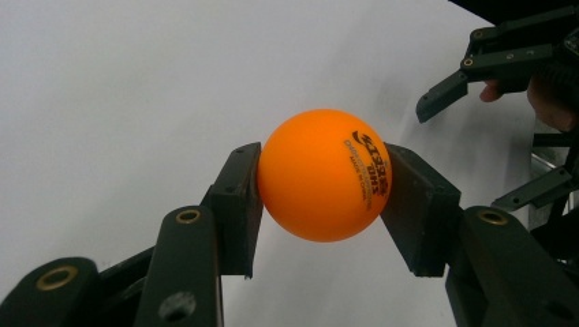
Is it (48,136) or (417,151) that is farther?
(417,151)

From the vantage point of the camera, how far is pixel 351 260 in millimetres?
190

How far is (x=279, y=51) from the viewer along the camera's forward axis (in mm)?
251

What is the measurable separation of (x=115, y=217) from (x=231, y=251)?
122 millimetres

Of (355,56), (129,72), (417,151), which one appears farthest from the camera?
(355,56)

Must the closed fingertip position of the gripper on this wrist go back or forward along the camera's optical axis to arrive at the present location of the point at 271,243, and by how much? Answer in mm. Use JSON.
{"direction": "forward", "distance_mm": 72}

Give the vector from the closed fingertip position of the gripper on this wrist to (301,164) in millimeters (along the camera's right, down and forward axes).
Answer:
(-7, -2, -27)

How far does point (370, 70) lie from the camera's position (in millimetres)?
267

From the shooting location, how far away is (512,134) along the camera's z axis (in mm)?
275

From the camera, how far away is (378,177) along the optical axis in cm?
8.6

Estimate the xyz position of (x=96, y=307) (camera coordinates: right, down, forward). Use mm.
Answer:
(-39, 29, 59)

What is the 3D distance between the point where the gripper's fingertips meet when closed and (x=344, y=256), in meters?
0.10

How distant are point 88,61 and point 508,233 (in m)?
0.25

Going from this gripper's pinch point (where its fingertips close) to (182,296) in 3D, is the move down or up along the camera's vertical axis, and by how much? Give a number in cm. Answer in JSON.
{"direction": "down", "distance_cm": 2.1}

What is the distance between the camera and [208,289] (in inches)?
2.07

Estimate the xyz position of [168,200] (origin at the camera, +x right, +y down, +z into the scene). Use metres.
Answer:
(-0.073, 0.023, 0.179)

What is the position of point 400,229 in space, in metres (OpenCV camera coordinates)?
(0.033, 0.020, 0.088)

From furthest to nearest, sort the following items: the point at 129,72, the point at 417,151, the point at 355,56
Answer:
1. the point at 355,56
2. the point at 417,151
3. the point at 129,72

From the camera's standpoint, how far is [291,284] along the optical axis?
176mm

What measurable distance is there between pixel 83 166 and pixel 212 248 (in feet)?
0.51

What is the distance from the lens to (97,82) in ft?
0.66

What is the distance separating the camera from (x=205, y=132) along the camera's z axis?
0.669 feet

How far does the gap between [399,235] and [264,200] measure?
0.04 m

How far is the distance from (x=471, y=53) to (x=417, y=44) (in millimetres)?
97

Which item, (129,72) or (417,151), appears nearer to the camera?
(129,72)

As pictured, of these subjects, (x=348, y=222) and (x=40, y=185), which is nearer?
(x=348, y=222)

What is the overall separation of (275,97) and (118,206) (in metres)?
0.13
